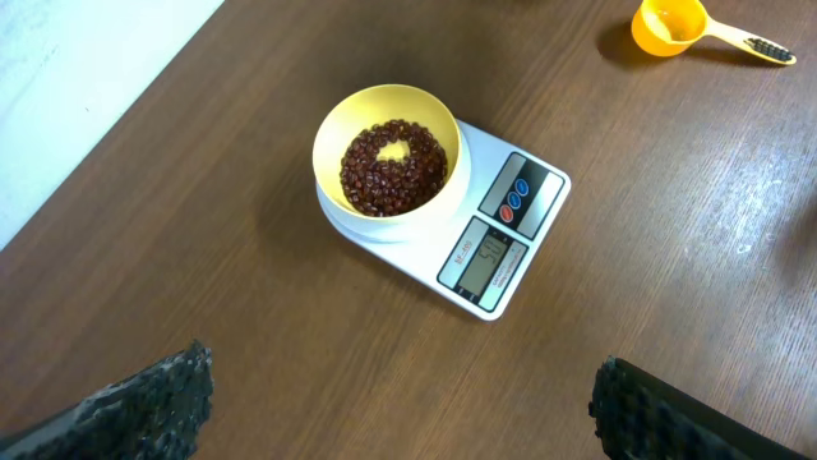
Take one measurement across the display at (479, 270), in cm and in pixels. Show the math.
True span ≈ 5.1 cm
Edge pixels: (468, 291), (497, 240)
Span in the image = √((497 - 468)² + (291 - 240)²) = 59 px
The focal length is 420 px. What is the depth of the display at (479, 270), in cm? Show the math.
Depth = focal length · true span / span in the image = 420 · 5.1 / 59 = 36.3 cm
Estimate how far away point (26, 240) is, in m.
0.44
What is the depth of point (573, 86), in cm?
42.4
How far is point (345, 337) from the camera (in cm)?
37.0
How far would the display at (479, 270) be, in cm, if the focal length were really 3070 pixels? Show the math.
Depth = focal length · true span / span in the image = 3070 · 5.1 / 59 = 265.4 cm
